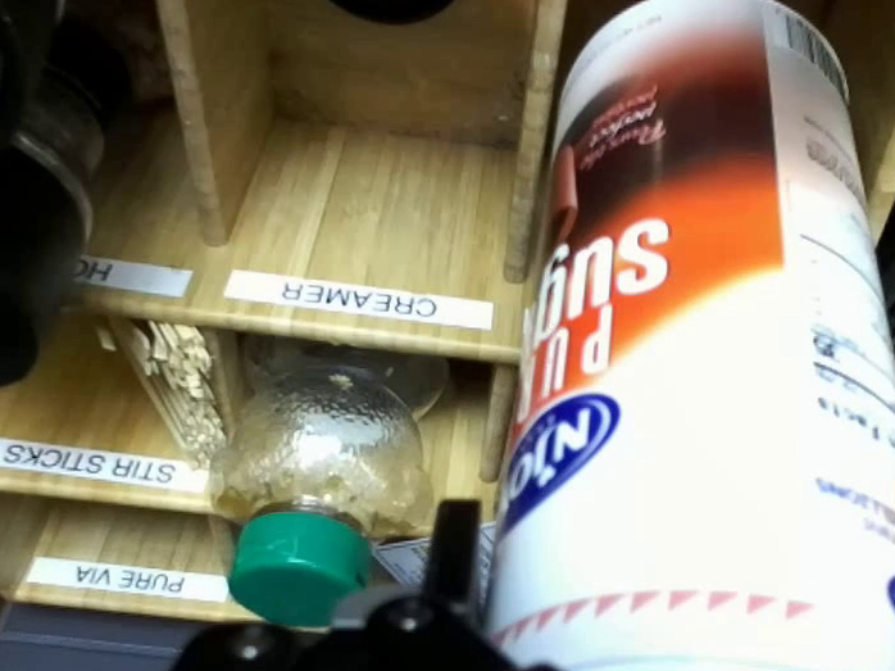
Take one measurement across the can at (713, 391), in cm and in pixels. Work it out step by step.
Real size ≈ 7.1 cm
Opposite edges: (511, 426), (893, 361)
Size in the image = sqrt((893 - 511)^2 + (426 - 361)^2) = 387 px
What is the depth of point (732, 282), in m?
0.17
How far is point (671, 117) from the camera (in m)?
0.20
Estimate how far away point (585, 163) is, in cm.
20.8
